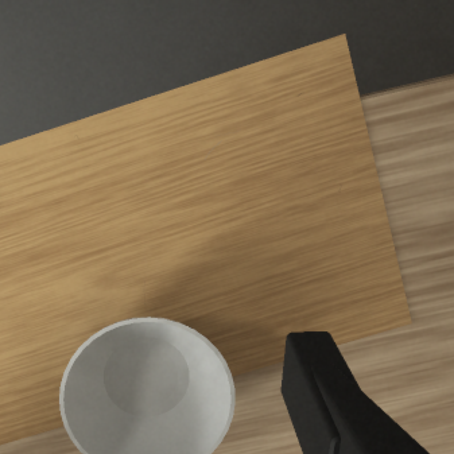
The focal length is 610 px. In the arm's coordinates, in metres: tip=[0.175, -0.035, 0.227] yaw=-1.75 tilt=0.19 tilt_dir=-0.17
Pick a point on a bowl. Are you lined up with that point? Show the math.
Bowl: at (147, 398)
Spot straight below the gripper: (122, 183)
Error right in the image ≈ 0.016 m
Error up in the image ≈ -0.163 m
Image right, in the arm's axes = (cos(yaw), sin(yaw)) = (cos(-1.75), sin(-1.75)) = (-0.178, -0.984)
Image up, in the arm's axes = (-sin(yaw), cos(yaw)) = (0.984, -0.178)
Move = error right × image right + error up × image up = 0.016 × (-0.178, -0.984) + (-0.163) × (0.984, -0.178) = (-0.163, 0.013) m
New position = tip + move = (0.175, -0.035) + (-0.163, 0.013) = (0.012, -0.022) m
Distance to move = √((-0.163)² + 0.013²) = 0.164 m
Lined up (within 0.02 m)? 0.164 ≥ 0.02, so no
